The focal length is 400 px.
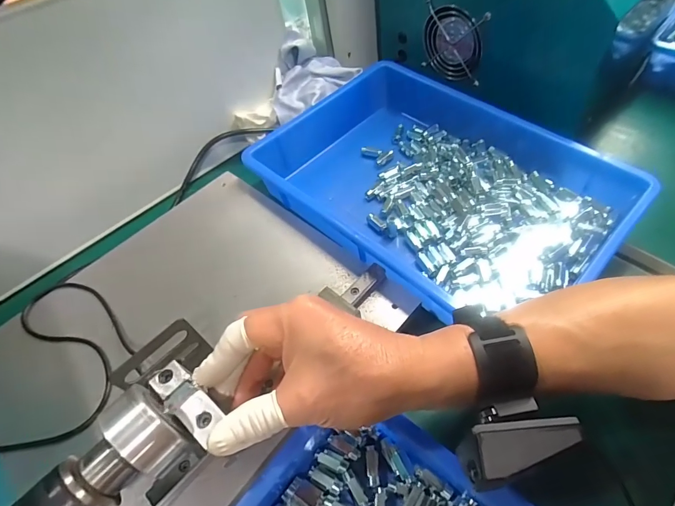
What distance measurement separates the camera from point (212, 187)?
48.1 cm

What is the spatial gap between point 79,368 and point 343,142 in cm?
37.0

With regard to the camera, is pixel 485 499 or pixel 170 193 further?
pixel 170 193

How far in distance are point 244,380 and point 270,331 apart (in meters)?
0.060

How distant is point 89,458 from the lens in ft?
0.789

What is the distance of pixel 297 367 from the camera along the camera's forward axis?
23.4 centimetres

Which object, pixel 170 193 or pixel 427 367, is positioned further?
pixel 170 193

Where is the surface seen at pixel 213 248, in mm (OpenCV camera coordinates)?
(-127, -4, 428)

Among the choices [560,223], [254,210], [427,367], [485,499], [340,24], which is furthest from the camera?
[340,24]

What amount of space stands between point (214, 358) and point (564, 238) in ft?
1.124

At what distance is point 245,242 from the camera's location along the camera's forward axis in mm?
427

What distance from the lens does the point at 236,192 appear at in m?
0.472

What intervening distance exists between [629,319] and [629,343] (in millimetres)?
15

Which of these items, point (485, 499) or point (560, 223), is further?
point (560, 223)

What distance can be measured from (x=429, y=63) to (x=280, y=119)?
8.32 inches

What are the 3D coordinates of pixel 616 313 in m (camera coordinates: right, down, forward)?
(0.171, 0.037, 0.226)

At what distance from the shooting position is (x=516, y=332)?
8.97 inches

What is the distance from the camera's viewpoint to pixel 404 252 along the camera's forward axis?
0.421m

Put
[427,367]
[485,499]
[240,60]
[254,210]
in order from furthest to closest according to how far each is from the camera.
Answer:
[240,60]
[254,210]
[485,499]
[427,367]

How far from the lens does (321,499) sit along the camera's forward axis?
29.2 cm

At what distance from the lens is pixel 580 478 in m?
0.294

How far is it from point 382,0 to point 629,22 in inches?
14.12

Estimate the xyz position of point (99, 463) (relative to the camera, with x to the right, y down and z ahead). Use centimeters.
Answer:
(-13.2, 11.8, 23.9)
